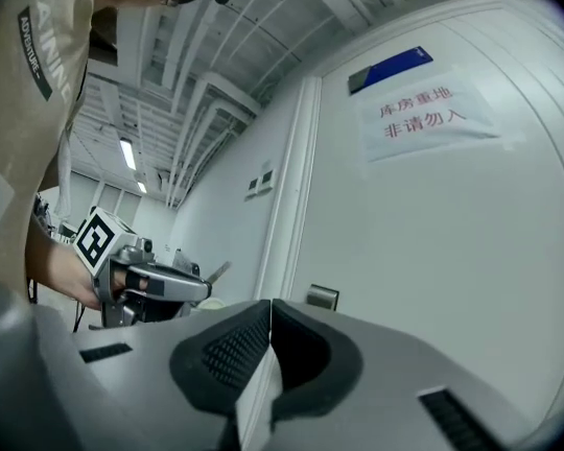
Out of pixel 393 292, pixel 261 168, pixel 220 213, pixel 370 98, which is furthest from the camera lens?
pixel 220 213

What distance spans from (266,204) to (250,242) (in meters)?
0.161

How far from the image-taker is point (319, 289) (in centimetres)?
32.5

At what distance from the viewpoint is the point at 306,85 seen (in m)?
0.611

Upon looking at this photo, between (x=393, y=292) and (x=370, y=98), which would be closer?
(x=393, y=292)

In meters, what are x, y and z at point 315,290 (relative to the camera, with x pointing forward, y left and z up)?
(0.329, -0.075, -0.142)

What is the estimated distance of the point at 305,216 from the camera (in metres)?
0.430

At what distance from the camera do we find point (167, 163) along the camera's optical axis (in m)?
2.540

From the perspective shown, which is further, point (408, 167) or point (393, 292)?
point (408, 167)

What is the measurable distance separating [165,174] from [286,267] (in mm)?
3692

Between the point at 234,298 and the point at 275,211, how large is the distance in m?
0.372

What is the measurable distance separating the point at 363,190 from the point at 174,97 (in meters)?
1.597

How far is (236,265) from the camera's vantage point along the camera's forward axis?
627 mm

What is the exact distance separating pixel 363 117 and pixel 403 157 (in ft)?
0.607

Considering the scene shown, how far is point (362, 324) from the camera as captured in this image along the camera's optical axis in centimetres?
6.4

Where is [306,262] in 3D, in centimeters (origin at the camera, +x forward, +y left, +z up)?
(38.1, -6.1, -9.1)

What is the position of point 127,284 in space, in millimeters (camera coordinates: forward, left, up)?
(137, 186, -73)

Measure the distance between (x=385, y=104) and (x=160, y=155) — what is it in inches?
129.88

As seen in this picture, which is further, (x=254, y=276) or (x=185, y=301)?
(x=254, y=276)

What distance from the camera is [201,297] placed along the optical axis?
0.176 meters

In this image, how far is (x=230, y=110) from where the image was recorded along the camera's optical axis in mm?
1058

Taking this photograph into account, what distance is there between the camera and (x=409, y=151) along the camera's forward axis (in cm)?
25.5

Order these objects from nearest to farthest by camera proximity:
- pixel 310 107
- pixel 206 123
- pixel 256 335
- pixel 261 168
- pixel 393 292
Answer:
pixel 256 335, pixel 393 292, pixel 310 107, pixel 261 168, pixel 206 123
